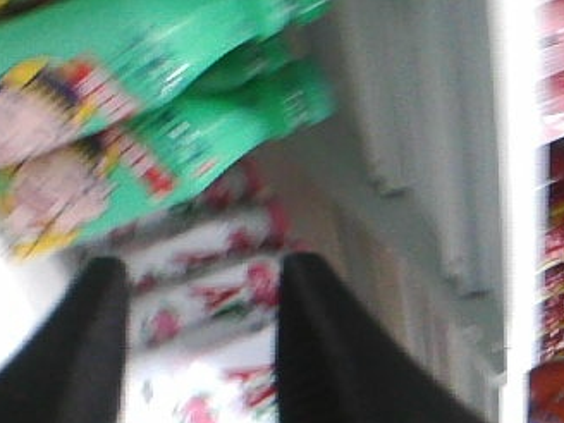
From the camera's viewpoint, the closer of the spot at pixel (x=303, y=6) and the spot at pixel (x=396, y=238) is the spot at pixel (x=303, y=6).
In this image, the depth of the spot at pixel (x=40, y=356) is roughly 0.089 meters.
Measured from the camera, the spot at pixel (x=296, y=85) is 0.512 meters away.
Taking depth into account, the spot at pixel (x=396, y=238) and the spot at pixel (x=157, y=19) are 0.396 meters apart.
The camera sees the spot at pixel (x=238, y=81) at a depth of 0.493 meters.
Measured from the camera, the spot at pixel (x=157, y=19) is 0.387 meters away.
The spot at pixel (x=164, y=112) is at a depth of 0.457 meters.
